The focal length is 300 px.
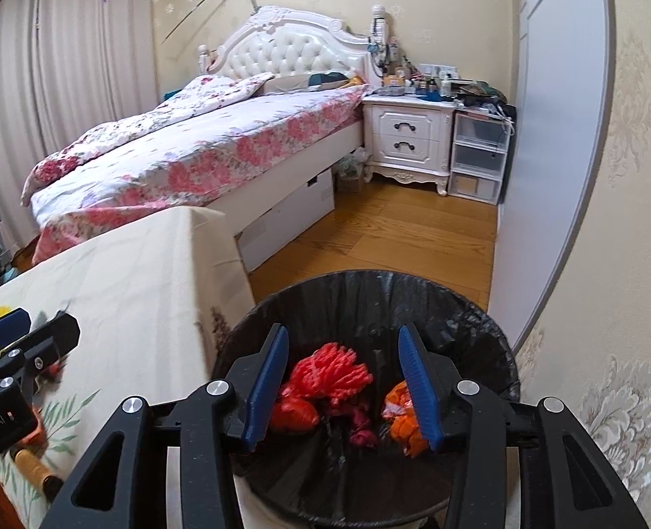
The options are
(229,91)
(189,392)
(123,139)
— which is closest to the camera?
(189,392)

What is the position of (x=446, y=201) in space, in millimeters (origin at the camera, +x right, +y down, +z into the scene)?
(694, -362, 1585)

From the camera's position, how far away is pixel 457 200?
1.584m

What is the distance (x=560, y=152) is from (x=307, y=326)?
0.482m

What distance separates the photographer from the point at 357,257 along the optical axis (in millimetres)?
1262

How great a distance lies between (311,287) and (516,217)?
0.810 metres

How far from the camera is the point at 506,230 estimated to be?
3.266 ft

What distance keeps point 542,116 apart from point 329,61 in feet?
5.607

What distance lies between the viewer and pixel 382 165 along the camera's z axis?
168.9 cm

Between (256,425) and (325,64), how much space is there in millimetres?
2243

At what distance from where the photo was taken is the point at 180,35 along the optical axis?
2.161 metres

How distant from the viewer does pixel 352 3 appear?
4.802 feet

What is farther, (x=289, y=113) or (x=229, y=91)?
(x=229, y=91)

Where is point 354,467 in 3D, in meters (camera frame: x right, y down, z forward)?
(0.023, 0.182, 0.220)

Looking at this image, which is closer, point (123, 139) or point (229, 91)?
point (123, 139)

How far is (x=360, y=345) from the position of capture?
31.6cm

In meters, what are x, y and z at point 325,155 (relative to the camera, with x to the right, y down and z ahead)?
(-0.003, -0.537, 1.392)

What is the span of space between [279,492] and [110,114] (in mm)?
3251

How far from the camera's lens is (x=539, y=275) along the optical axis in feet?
1.294

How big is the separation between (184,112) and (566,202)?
5.572 ft

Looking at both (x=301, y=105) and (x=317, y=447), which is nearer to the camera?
(x=317, y=447)

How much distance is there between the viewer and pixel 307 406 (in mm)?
274

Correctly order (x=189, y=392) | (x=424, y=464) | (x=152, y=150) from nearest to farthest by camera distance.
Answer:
(x=189, y=392), (x=424, y=464), (x=152, y=150)
